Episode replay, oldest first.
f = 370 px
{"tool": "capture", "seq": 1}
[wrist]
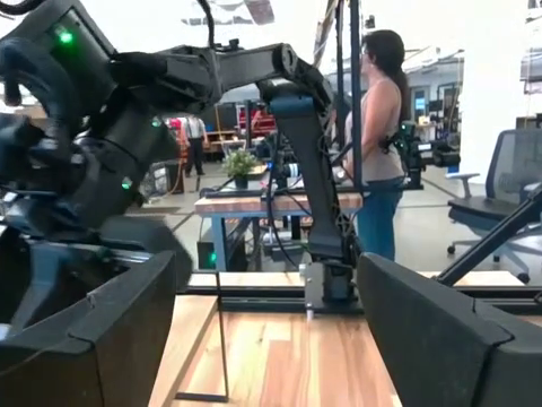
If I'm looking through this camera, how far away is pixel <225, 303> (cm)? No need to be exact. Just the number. 70
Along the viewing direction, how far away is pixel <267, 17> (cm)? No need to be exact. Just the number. 451
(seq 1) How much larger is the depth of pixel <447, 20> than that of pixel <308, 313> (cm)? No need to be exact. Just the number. 346
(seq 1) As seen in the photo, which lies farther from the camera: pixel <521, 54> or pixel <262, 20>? pixel <262, 20>
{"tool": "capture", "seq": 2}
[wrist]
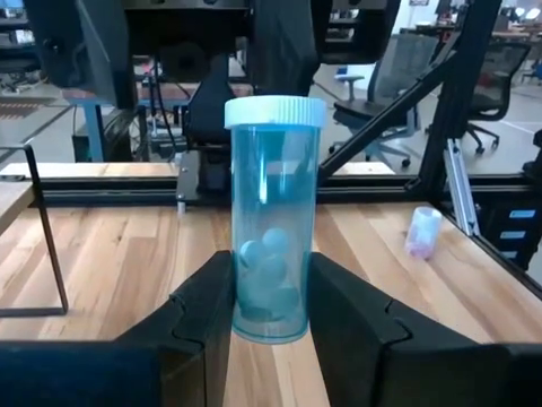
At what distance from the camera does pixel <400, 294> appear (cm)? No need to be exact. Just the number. 43
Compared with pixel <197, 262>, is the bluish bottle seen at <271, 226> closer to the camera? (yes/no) Yes.
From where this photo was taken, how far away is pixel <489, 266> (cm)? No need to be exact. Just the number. 49
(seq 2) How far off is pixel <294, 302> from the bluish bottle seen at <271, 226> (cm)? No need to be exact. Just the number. 2
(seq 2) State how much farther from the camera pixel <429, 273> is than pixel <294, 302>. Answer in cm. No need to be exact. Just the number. 37
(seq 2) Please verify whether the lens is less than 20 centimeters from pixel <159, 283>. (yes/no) No.
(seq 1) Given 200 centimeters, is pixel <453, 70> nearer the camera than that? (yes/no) No.
